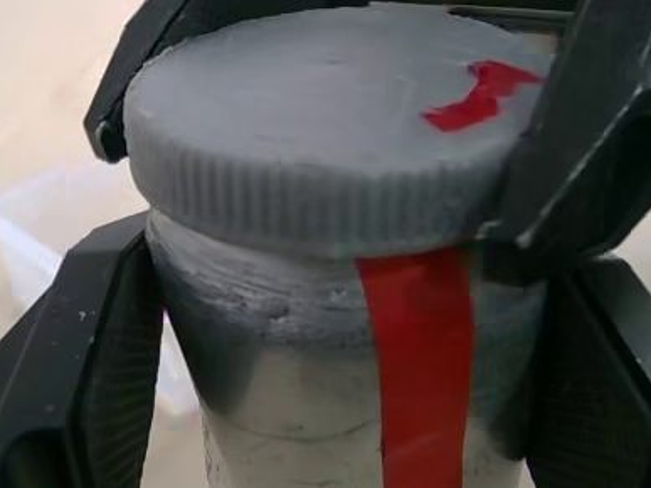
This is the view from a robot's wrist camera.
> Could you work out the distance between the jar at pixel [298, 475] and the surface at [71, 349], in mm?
30 millimeters
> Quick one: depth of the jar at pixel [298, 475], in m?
0.078 meters
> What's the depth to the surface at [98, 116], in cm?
8.4 centimeters
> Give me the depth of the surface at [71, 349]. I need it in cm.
6.6 centimeters
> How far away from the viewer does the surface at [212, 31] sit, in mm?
92 millimeters
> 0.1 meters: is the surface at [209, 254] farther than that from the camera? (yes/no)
No
